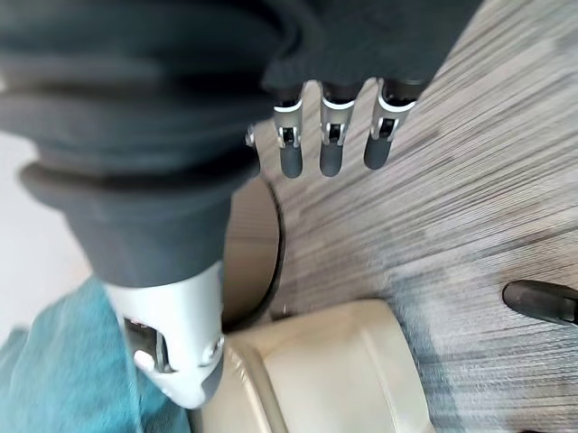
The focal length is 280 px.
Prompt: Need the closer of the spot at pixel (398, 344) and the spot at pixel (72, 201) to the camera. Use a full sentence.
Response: Comparing the spot at pixel (398, 344) with the spot at pixel (72, 201), the nearer to the camera is the spot at pixel (72, 201).

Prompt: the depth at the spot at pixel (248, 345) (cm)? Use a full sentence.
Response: Measured from the camera, the spot at pixel (248, 345) is 35.9 cm away.

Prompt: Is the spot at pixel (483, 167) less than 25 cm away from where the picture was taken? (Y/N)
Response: N

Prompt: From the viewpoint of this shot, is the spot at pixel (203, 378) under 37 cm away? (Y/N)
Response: Y

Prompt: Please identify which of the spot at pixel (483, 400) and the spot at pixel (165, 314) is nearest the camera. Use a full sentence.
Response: Of the spot at pixel (483, 400) and the spot at pixel (165, 314), the one in front from the camera's view is the spot at pixel (165, 314).

